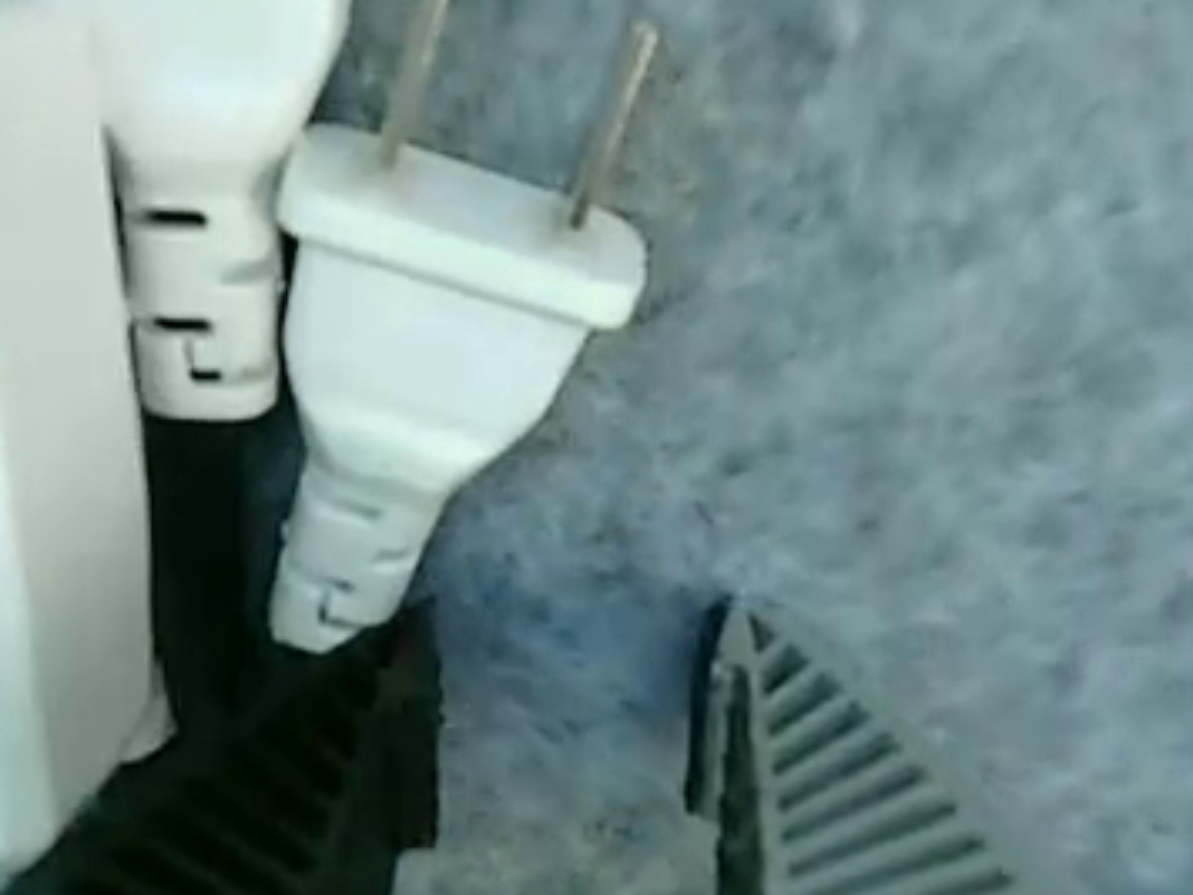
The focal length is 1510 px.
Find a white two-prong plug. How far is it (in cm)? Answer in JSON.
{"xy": [447, 296], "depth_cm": 10.8}
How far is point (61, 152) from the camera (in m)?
0.09
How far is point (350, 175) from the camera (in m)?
0.11
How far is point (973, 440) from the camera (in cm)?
12.3
